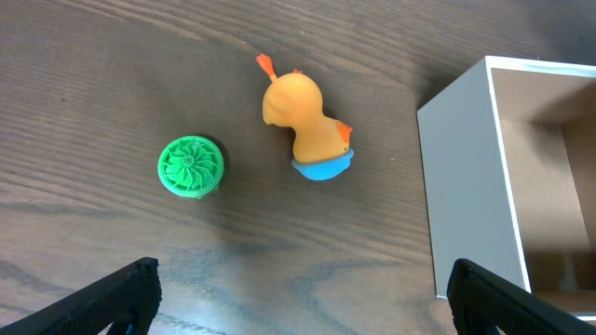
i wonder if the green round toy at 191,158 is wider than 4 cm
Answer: Yes.
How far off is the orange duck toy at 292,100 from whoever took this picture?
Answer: Roughly 25.1 cm.
